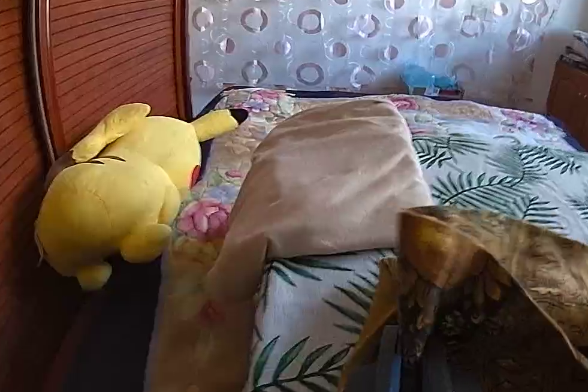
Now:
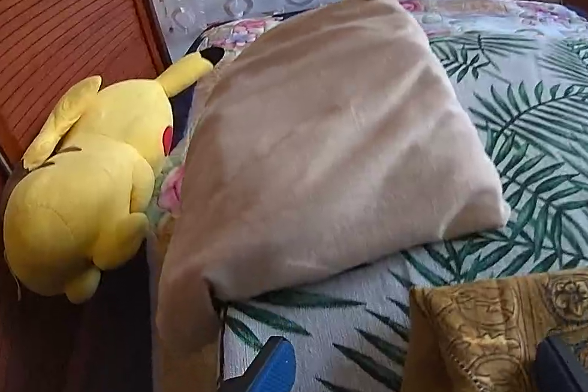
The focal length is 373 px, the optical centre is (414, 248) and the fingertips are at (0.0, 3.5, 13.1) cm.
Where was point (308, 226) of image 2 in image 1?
[330, 224]
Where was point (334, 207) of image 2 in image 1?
[345, 218]
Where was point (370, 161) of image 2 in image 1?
[366, 199]
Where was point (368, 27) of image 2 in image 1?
[373, 123]
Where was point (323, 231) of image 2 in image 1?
[338, 229]
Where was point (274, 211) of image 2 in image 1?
[312, 213]
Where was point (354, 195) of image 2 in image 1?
[356, 214]
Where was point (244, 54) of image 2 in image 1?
[285, 123]
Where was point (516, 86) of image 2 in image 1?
[466, 174]
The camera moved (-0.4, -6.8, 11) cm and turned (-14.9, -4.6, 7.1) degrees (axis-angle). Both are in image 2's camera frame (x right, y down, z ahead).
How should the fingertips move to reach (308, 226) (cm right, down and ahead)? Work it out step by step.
Match in image 1: (330, 224)
Lens distortion: small
Corrected for the turn = (330, 224) rotated by (14.9, 4.6, -7.1) degrees = (349, 133)
Shift in y = 133 − 226 = -93 px
Pixels from centre = 133 − 248 = -115 px
Depth = (focal length × move down − pixels from centre × move ahead) / shift = (373 × (-6.8) − (-115) × 11) / (-93) = (-2536.4 − (-1265)) / (-93) = -1271.4 / (-93) = 13.7 cm
Right of the camera = (x − centre x) × depth / focal length = (308 − 414) × 13.7 / 373 = -3.9 cm
Down from the camera = (y − centre y) × depth / focal length = (226 − 248) × 13.7 / 373 = -0.8 cm
From the fingertips = (right, down, depth) − fingertips = (-3.9, -0.8, 13.7) − (0.0, 3.5, 13.1) = (-3.9, -4.3, 0.6) cm
Is that point where the fingertips would close? no
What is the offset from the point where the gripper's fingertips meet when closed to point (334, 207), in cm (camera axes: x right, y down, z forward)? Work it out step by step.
Match in image 1: (345, 218)
Lens distortion: small
Corrected for the turn = (345, 218) rotated by (14.9, 4.6, -7.1) degrees = (363, 125)
Shift in y = 125 − 207 = -82 px
Pixels from centre = 125 − 248 = -123 px
Depth = (focal length × move down − pixels from centre × move ahead) / shift = (373 × (-6.8) − (-123) × 11) / (-82) = (-2536.4 − (-1353)) / (-82) = -1183.4 / (-82) = 14.4 cm
Right of the camera = (x − centre x) × depth / focal length = (334 − 414) × 14.4 / 373 = -3.1 cm
Down from the camera = (y − centre y) × depth / focal length = (207 − 248) × 14.4 / 373 = -1.6 cm
From the fingertips = (right, down, depth) − fingertips = (-3.1, -1.6, 14.4) − (0.0, 3.5, 13.1) = (-3.1, -5.1, 1.3) cm
Is that point where the fingertips would close? no
